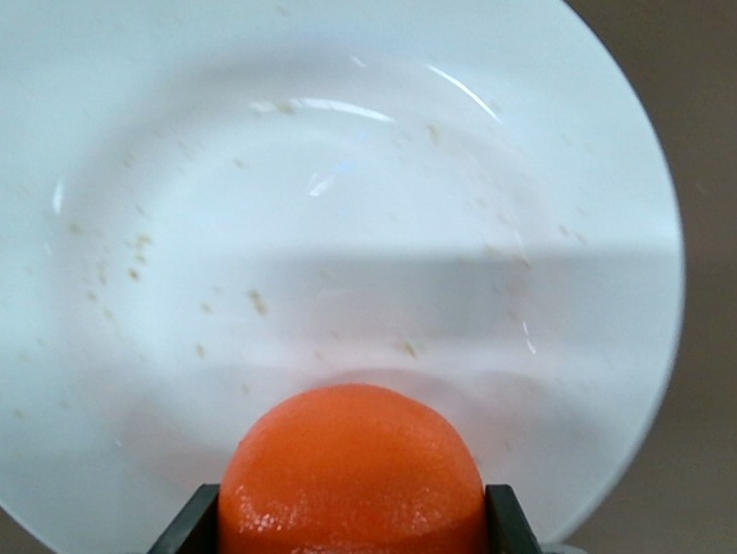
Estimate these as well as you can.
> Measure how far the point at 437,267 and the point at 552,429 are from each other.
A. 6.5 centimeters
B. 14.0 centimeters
A
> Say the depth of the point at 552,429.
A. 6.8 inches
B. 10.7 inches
A
